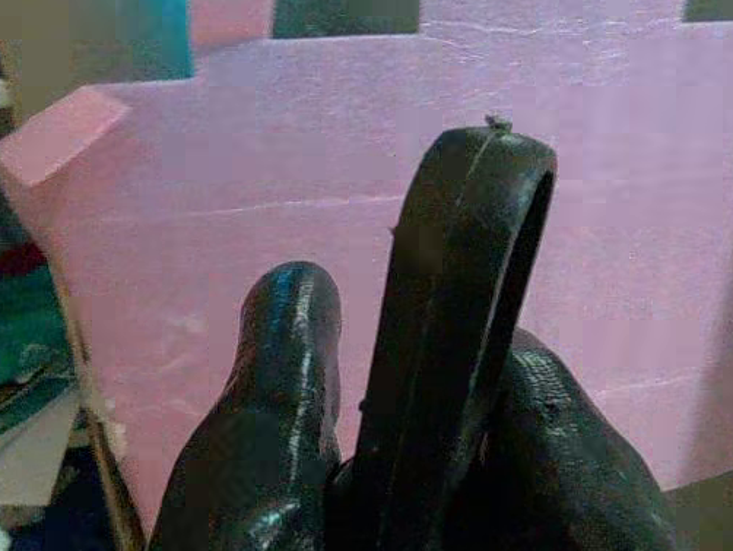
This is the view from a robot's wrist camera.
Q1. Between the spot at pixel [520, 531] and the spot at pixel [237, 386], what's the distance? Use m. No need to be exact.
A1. 0.03

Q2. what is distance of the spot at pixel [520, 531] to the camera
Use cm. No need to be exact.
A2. 6

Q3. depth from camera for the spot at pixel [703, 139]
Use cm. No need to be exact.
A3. 35

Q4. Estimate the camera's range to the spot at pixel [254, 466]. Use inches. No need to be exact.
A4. 2

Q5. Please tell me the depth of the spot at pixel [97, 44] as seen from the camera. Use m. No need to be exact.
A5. 0.25

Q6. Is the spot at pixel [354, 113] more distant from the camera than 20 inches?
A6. No.

